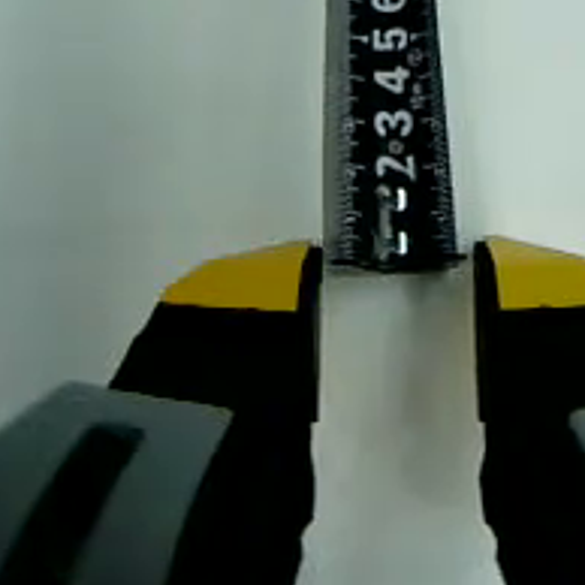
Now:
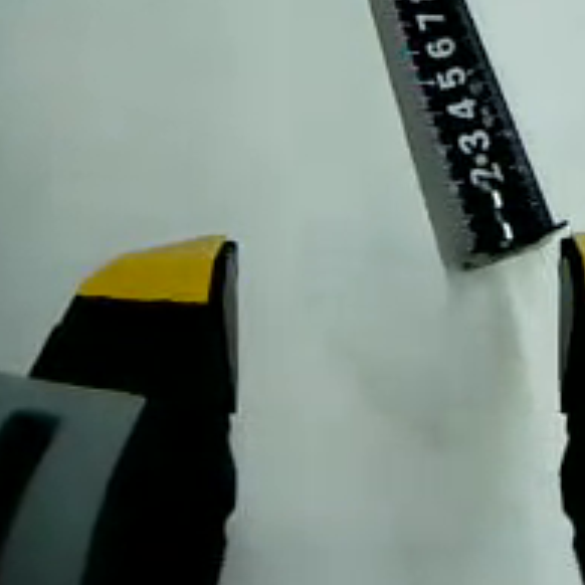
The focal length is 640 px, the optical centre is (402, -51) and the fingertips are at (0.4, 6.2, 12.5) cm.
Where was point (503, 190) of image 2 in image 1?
[411, 190]
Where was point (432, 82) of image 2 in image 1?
[366, 40]
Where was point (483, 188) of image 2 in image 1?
[387, 182]
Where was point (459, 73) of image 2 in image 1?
[401, 36]
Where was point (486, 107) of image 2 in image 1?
[420, 84]
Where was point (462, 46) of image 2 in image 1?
[413, 4]
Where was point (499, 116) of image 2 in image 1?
[431, 98]
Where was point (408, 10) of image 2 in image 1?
out of view
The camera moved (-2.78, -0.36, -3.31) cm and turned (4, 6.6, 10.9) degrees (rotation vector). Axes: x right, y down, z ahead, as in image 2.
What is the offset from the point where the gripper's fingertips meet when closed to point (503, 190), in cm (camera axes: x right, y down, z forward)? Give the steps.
Same point in image 1: (411, 190)
Lens distortion: significant, but it mostly cancels in the depth
Without the rotation = (411, 190) rotated by (-4, -6.6, -10.9) degrees = (388, 243)
Disparity in x = 388 - 503 = -115 px
Pixels from centre = 388 - 402 = -14 px
Depth = (focal length * move right - pixels from centre * move ahead) / disparity = (640 * (-2.78) - (-14) * (-3.31)) / (-115) = (-1779.2 - 46.34) / (-115) = -1825.54 / (-115) = 15.9 cm
Right of the camera ~ 2.7 cm
Down from the camera ~ 6.4 cm
Offset = (right, down, depth) - fingertips = (2.7, 6.4, 15.9) - (0.4, 6.2, 12.5) = (2.3, 0.2, 3.4) cm
Is that point where the fingertips would close? no
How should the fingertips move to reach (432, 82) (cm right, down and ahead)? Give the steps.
Same point in image 1: (366, 40)
Lens distortion: small
Without the rotation = (366, 40) rotated by (-4, -6.6, -10.9) degrees = (313, 100)
Disparity in x = 313 - 432 = -119 px
Pixels from centre = 313 - 402 = -89 px
Depth = (focal length * move right - pixels from centre * move ahead) / disparity = (640 * (-2.78) - (-89) * (-3.31)) / (-119) = (-1779.2 - 294.59) / (-119) = -2073.79 / (-119) = 17.4 cm
Right of the camera = (x - centre x) * depth / focal length = (432 - 402) * 17.4 / 640 = 0.8 cm
Down from the camera = (y - centre y) * depth / focal length = (82 - (-51)) * 17.4 / 640 = 3.6 cm
Offset = (right, down, depth) - fingertips = (0.8, 3.6, 17.4) - (0.4, 6.2, 12.5) = (0.4, -2.6, 4.9) cm
Is that point where the fingertips would close? no
